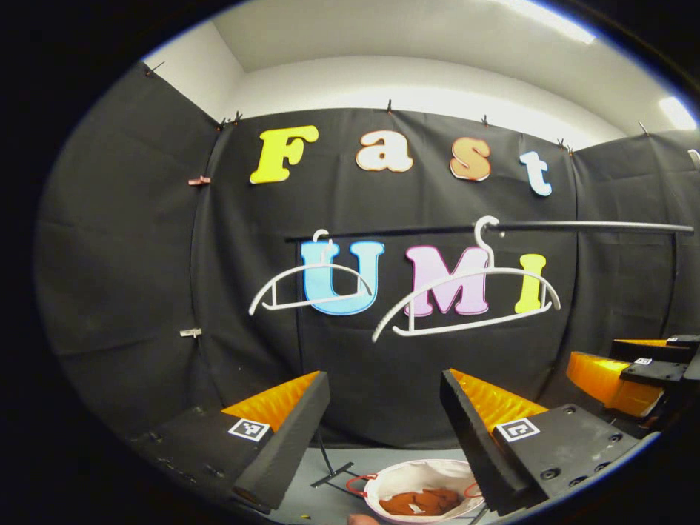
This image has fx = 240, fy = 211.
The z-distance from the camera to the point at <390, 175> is 90.1 cm.
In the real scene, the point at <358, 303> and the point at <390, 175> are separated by 59.3 cm, point to point.
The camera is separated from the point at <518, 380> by 77.2 cm.
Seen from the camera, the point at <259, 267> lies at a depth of 90.9 cm.
